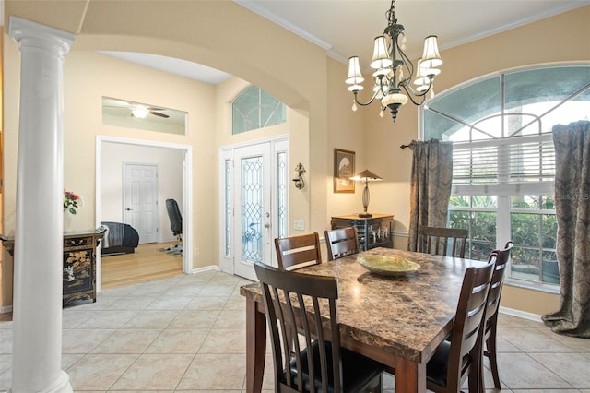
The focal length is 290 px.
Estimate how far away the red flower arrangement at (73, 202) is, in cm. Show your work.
Edge pixels: (72, 191), (72, 214)
Real size ≈ 27.8 cm
Apparent size = 214 − 191 = 23 px
Distance = focal length × real size / apparent size = 290 × 27.8 / 23 = 350.5 cm
